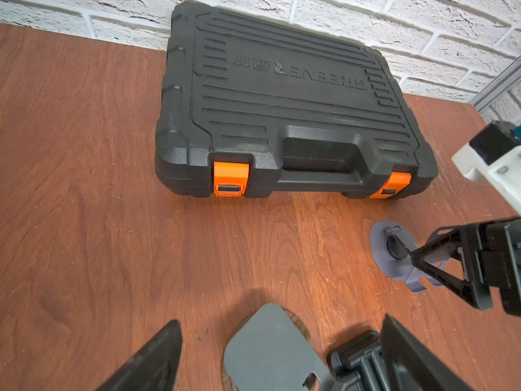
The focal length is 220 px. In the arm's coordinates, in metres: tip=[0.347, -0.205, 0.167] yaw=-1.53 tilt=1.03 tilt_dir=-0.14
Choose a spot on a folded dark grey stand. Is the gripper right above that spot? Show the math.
Folded dark grey stand: pixel (265, 349)
Going straight down, the gripper lands at: (245, 333)
Gap right in the image ≈ 0.020 m
Gap up in the image ≈ -0.012 m
Image right, in the arm's axes = (cos(yaw), sin(yaw)) = (cos(-1.53), sin(-1.53)) = (0.041, -0.999)
Image up, in the arm's axes = (-sin(yaw), cos(yaw)) = (0.999, 0.041)
Move = gap right × image right + gap up × image up = 0.020 × (0.041, -0.999) + (-0.012) × (0.999, 0.041) = (-0.011, -0.020) m
Goal = tip + move = (0.347, -0.205) + (-0.011, -0.020) = (0.336, -0.225) m
Distance to move = √((-0.011)² + (-0.020)²) = 0.023 m
Lined up (within 0.02 m)? 0.023 ≥ 0.02, so no
